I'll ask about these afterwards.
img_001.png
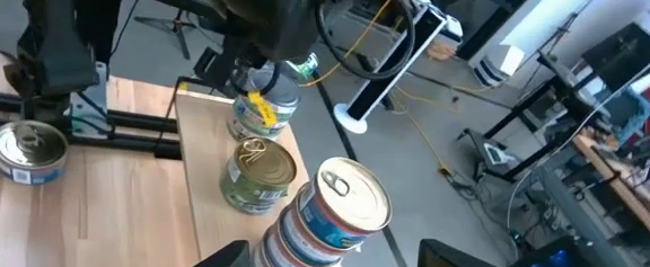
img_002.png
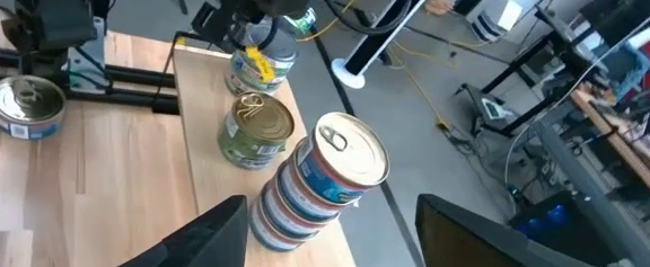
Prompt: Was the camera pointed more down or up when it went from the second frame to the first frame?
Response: up

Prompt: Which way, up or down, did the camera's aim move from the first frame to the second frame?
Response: down

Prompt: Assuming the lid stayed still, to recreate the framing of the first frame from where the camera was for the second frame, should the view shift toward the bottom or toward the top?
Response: toward the top

